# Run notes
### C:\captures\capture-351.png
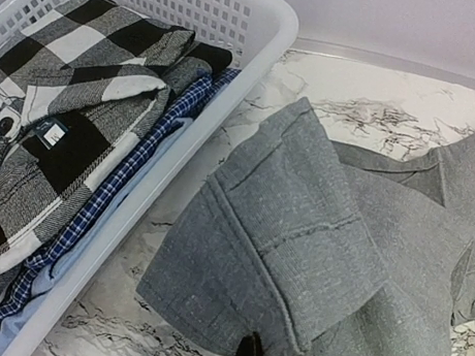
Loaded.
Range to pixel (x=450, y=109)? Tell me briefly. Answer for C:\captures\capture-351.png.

Maybe 33.1 cm.

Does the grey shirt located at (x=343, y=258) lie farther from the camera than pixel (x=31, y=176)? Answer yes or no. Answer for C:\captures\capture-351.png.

No.

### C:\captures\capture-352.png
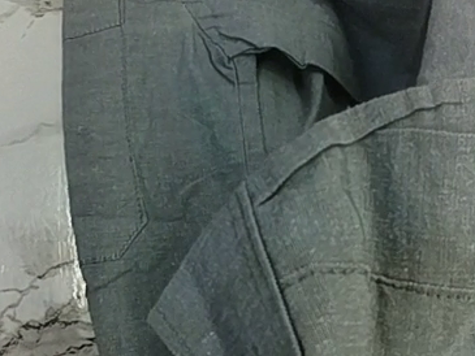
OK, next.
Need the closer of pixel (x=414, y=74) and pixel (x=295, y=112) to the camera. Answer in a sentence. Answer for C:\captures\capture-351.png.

The closer one is pixel (x=295, y=112).

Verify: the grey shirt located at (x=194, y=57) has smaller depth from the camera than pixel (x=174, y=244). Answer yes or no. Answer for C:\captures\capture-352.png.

No.

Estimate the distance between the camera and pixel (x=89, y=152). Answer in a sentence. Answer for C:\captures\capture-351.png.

I'd estimate 17.8 cm.

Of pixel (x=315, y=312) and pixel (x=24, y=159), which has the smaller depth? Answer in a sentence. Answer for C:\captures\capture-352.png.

Pixel (x=315, y=312) is nearer.

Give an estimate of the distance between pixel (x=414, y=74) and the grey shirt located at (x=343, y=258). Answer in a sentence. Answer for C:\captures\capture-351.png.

That's roughly 33.7 cm.

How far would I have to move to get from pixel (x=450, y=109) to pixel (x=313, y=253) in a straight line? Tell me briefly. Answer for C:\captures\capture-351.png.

About 33.0 cm apart.

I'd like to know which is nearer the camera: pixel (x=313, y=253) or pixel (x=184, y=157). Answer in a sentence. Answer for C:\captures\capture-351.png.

Pixel (x=313, y=253) is the nearer one.

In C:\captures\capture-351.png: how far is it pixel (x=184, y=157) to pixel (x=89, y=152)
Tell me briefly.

5.3 cm

